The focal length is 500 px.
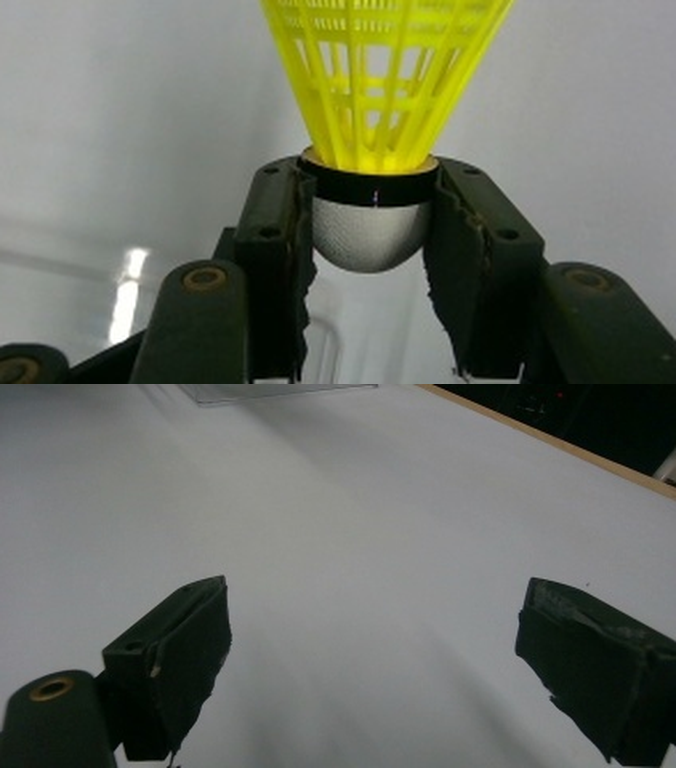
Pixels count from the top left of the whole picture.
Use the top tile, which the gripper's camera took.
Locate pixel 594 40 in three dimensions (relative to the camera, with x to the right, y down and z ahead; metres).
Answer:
(0.125, -0.074, 0.246)

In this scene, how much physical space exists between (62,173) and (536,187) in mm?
234

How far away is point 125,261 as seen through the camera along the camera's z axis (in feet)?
0.804

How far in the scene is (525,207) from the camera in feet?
0.811

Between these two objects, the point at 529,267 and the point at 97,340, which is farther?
the point at 97,340

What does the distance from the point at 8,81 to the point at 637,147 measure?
313 mm

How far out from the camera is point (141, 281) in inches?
9.66

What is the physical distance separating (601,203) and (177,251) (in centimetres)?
20.9

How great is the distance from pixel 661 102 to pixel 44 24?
0.306 meters

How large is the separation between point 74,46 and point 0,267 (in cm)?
11.7

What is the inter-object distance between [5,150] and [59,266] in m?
0.063

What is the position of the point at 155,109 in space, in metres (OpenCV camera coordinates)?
(-0.091, -0.041, 0.243)

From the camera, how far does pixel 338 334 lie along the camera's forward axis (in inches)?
9.75

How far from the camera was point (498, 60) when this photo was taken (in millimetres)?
245

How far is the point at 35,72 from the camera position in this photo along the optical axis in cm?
24.1

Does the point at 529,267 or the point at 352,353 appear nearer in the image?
the point at 529,267

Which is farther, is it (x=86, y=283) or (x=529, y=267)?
(x=86, y=283)

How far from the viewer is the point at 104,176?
0.799ft

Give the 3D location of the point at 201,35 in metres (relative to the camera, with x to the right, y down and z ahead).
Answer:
(-0.068, -0.077, 0.242)

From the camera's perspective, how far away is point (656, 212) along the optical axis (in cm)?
24.8

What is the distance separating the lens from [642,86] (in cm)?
24.7
